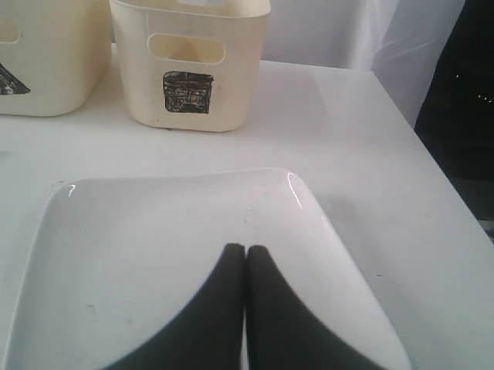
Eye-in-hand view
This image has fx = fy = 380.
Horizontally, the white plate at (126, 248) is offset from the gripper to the left.
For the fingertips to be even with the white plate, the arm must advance 18.8 centimeters.
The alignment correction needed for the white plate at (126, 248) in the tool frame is 10.2 centimeters left and 10.8 centimeters down.
